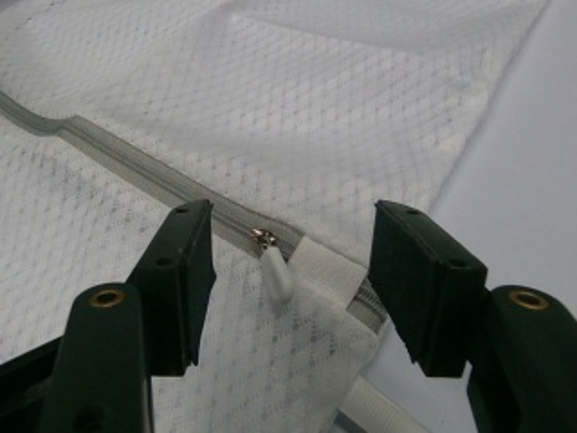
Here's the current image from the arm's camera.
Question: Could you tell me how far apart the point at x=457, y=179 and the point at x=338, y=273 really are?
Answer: 0.069 m

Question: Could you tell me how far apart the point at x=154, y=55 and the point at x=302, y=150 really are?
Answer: 0.107 m

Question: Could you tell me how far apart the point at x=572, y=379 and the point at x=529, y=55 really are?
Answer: 0.204 m

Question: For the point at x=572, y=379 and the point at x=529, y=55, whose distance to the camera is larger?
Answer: The point at x=529, y=55

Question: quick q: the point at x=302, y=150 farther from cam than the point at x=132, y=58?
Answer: No

